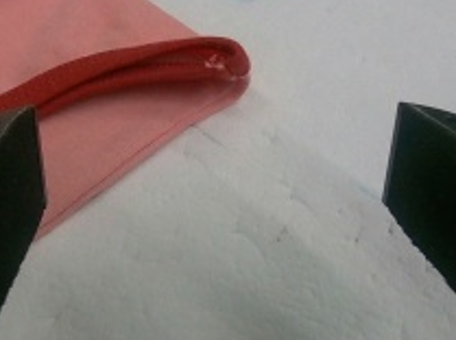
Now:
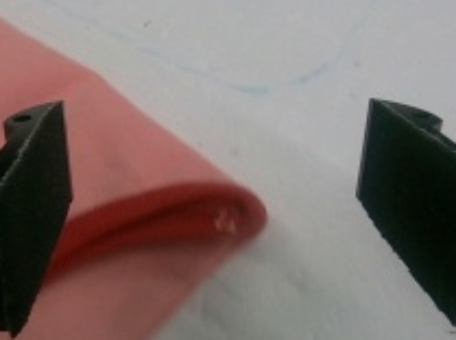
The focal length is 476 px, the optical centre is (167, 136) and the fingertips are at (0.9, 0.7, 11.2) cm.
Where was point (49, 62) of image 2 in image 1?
out of view
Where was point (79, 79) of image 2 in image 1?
out of view
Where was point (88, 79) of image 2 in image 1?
out of view
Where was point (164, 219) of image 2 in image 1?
[158, 68]
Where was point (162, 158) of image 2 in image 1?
[159, 28]
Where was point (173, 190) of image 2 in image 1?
[170, 43]
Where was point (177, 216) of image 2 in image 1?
[170, 68]
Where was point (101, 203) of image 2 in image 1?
[102, 52]
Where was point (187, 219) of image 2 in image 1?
[178, 71]
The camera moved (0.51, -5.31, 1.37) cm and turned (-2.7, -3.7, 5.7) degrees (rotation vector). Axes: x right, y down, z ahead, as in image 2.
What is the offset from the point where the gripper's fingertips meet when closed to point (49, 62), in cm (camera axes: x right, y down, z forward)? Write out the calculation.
Same point in image 1: out of view, so can't triangulate
Estimated depth ≈ 18.5 cm
Right of the camera = (x - centre x) × depth / focal length = (49 - 167) × 18.5 / 476 = -4.6 cm
Down from the camera = (y - centre y) × depth / focal length = (62 - 136) × 18.5 / 476 = -2.9 cm
Offset = (right, down, depth) - fingertips = (-4.6, -2.9, 18.5) - (0.9, 0.7, 11.2) = (-5.5, -3.6, 7.3) cm
Between the fingers? no
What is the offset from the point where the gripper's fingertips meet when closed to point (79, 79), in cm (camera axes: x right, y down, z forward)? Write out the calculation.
Same point in image 1: out of view, so can't triangulate
Estimated depth ≈ 18.0 cm
Right of the camera = (x - centre x) × depth / focal length = (79 - 167) × 18.0 / 476 = -3.3 cm
Down from the camera = (y - centre y) × depth / focal length = (79 - 136) × 18.0 / 476 = -2.2 cm
Offset = (right, down, depth) - fingertips = (-3.3, -2.2, 18.0) - (0.9, 0.7, 11.2) = (-4.2, -2.9, 6.8) cm
Between the fingers? no
